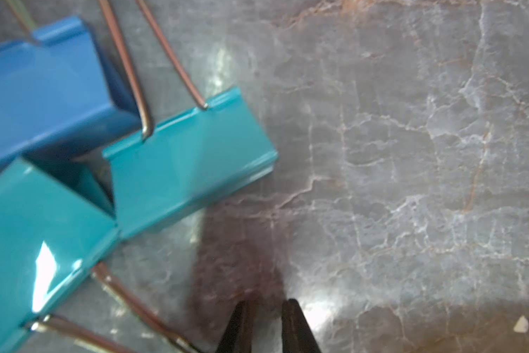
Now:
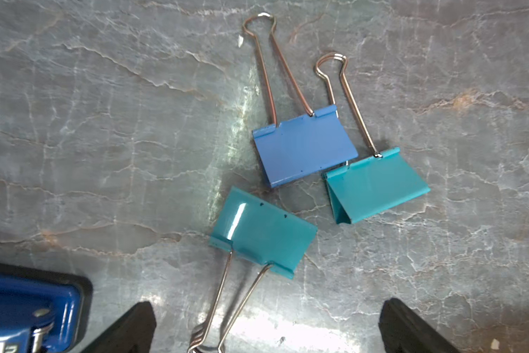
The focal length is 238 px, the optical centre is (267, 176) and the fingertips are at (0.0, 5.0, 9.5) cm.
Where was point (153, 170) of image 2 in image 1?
out of view
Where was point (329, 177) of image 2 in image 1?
[107, 155]
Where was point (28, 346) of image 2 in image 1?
out of view
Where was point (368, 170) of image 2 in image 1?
[188, 133]
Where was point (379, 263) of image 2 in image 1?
[243, 282]
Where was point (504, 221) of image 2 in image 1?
[443, 185]
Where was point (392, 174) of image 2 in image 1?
[226, 135]
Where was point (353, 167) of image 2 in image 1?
[160, 132]
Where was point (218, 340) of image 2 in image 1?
out of view
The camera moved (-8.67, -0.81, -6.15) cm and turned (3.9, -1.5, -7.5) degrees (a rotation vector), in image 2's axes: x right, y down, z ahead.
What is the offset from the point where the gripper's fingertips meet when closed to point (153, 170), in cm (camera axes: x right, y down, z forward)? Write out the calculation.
Same point in image 1: out of view, so can't triangulate
Depth by eye ≈ 13.8 cm
Right of the camera = (x − centre x) × depth / focal length = (153 − 267) × 13.8 / 238 = -6.6 cm
Down from the camera = (y − centre y) × depth / focal length = (170 − 176) × 13.8 / 238 = -0.3 cm
From the fingertips = (right, down, depth) − fingertips = (-6.6, -0.3, 13.8) − (0.0, 5.0, 9.5) = (-6.6, -5.3, 4.3) cm
If I closed now, would that point be between the fingertips? no
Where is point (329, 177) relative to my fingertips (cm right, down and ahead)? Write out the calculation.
Same point in image 1: (107, 155)
Lens distortion: small
Corrected for the turn = (107, 155) rotated by (-3.9, 1.5, 7.5) degrees = (120, 152)
Disparity in x = 120 − 329 = -209 px
Pixels from centre = 120 − 267 = -147 px
Depth = (focal length × move right − pixels from centre × move ahead) / disparity = (238 × (-8.67) − (-147) × (-6.15)) / (-209) = (-2063.46 − 904.05) / (-209) = -2967.51 / (-209) = 14.2 cm
Right of the camera = (x − centre x) × depth / focal length = (329 − 267) × 14.2 / 238 = 3.7 cm
Down from the camera = (y − centre y) × depth / focal length = (177 − 176) × 14.2 / 238 = 0.1 cm
From the fingertips = (right, down, depth) − fingertips = (3.7, 0.1, 14.2) − (0.0, 5.0, 9.5) = (3.7, -4.9, 4.7) cm
If I closed now, would that point be between the fingertips? no
